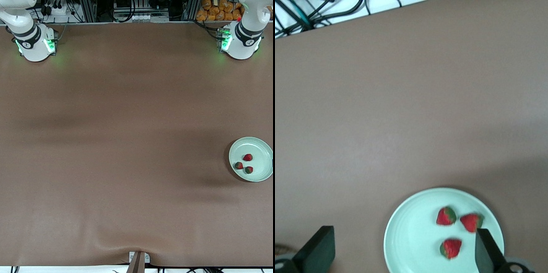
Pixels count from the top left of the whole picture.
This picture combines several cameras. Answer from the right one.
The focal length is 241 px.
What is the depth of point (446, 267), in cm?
41.9
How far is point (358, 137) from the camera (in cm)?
43.2
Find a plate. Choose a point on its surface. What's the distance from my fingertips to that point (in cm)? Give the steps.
Where the fingertips would meet: at (405, 242), depth ≈ 16.4 cm
Plate: at (413, 244), depth ≈ 42.3 cm
Ahead = object depth - fingertip depth = 42.3 - 16.4 = 25.9 cm
Right of the fingertips ≈ -0.2 cm
Down from the fingertips ≈ 10.2 cm
Distance = sqrt(ahead^2 + right^2 + down^2) = sqrt(25.9^2 + (-0.2)^2 + 10.2^2) = 27.8 cm
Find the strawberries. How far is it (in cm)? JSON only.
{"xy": [446, 215], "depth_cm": 38.8}
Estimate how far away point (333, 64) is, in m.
0.434
